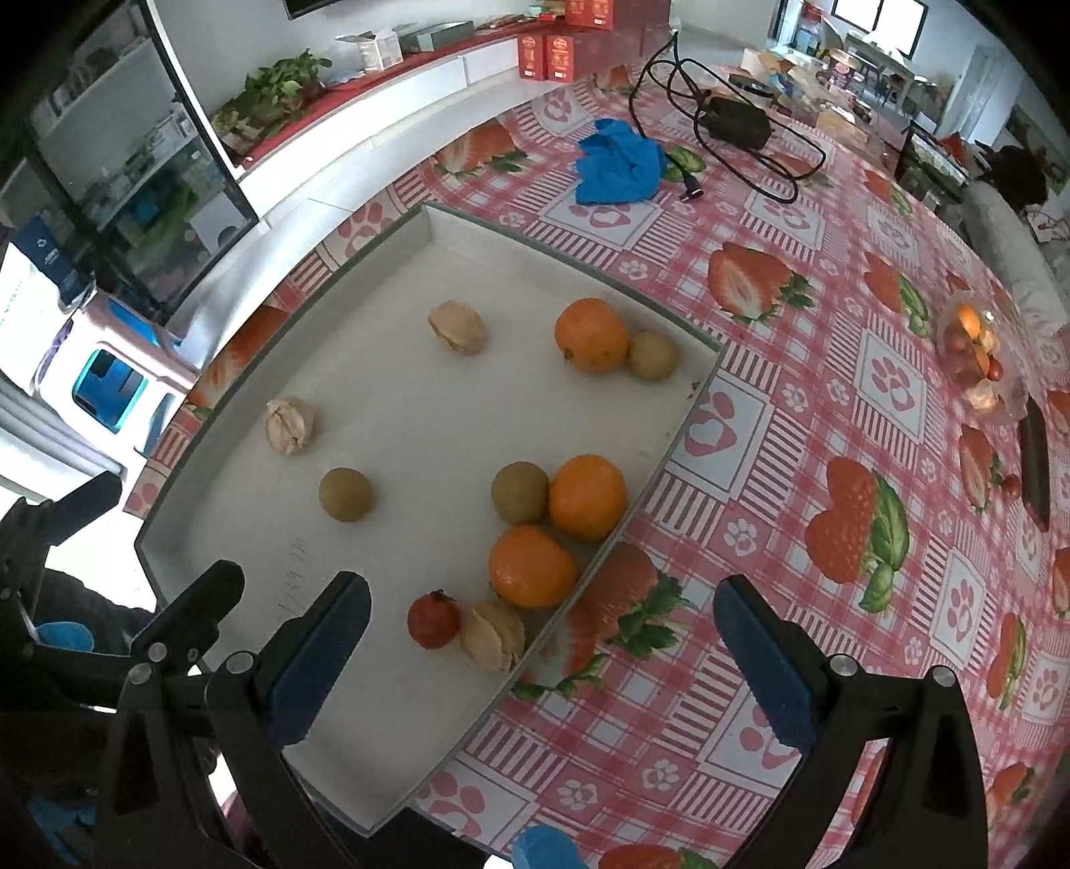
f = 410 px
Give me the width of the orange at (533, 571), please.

~34 millimetres

